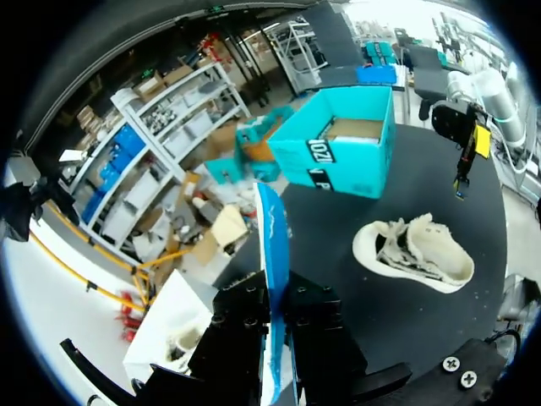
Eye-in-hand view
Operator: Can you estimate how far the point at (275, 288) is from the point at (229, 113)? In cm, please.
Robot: Straight line: 225.7cm.
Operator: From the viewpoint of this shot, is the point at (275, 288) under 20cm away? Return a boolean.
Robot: True
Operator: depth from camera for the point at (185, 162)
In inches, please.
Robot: I'd estimate 75.8in.
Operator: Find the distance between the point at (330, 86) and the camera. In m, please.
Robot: 1.128m from the camera.
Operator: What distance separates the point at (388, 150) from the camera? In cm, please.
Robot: Approximately 37.3cm.
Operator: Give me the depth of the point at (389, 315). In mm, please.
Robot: I'd say 234mm.
